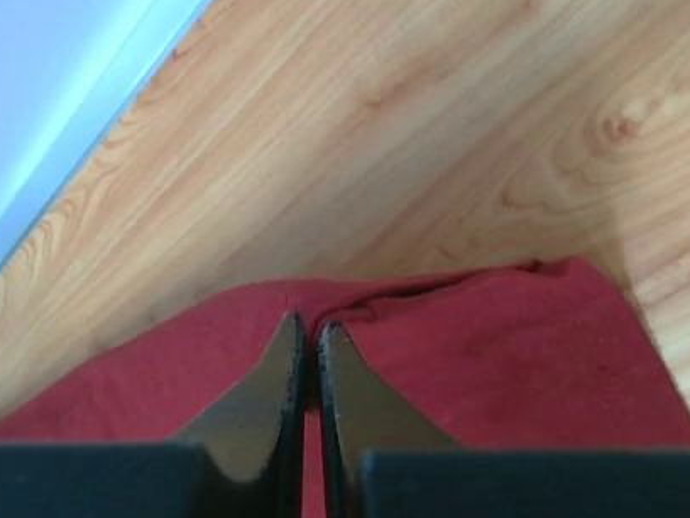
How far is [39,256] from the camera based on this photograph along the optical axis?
0.412 meters

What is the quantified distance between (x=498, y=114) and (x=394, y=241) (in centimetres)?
6.7

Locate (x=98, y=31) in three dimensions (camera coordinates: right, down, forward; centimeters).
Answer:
(-12.3, -11.4, 31.8)

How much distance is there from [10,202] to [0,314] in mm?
89

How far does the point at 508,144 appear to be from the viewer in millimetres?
243

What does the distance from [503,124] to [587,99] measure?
0.031m

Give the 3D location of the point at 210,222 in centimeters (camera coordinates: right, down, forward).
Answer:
(-6.8, -1.8, 32.8)

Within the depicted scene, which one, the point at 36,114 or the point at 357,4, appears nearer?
the point at 357,4

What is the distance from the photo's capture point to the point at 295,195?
0.974ft

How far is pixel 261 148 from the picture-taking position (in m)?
0.300

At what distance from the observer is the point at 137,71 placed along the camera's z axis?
32.9 cm

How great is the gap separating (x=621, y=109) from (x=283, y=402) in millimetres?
178

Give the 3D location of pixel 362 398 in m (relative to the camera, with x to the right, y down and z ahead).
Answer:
(0.002, 0.020, 0.093)

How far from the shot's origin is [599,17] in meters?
0.217

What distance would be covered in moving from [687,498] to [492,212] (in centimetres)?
22.4

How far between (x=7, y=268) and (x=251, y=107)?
0.795 ft

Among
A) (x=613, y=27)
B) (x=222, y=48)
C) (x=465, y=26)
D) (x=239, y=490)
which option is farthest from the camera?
(x=222, y=48)

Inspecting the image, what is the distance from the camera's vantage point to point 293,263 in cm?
30.7

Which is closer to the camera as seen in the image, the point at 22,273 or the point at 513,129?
the point at 513,129

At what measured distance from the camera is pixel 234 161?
311mm

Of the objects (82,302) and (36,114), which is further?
(82,302)

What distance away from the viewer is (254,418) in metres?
0.085

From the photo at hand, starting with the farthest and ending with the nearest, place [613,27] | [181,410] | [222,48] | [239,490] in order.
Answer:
[181,410] > [222,48] > [613,27] > [239,490]
